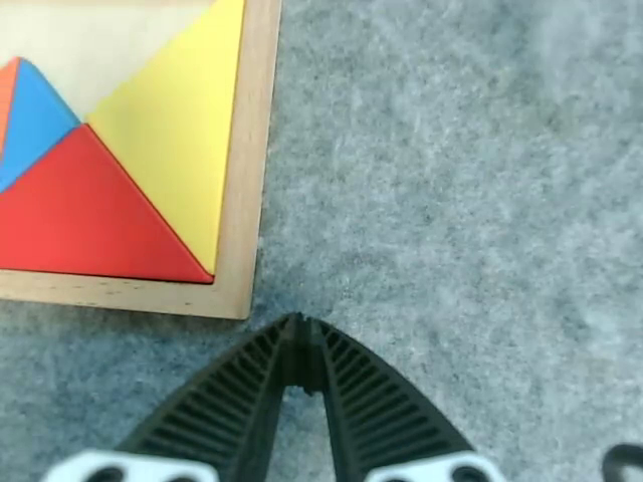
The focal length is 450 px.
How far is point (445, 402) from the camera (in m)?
0.131
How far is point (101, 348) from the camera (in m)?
0.143
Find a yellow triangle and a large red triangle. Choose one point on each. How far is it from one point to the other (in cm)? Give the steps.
Yellow triangle: at (164, 123), depth ≈ 14.2 cm
Large red triangle: at (74, 216), depth ≈ 14.0 cm
Difference across the image ≈ 4.0 cm
Depth difference = 14.2 - 14.0 = 0.2 cm
Total distance = sqrt(difference across the image^2 + depth difference^2) = sqrt(4.0^2 + 0.2^2) = 4.0 cm
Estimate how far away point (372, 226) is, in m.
0.141
